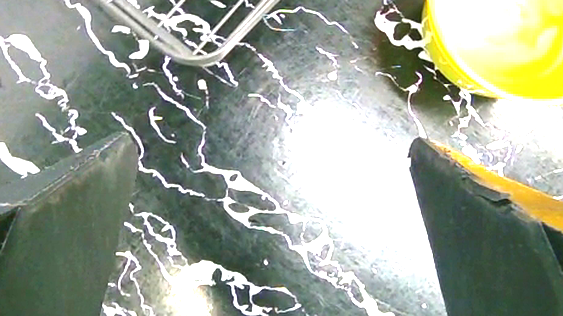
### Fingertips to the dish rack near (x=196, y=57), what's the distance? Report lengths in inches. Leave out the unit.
7.4

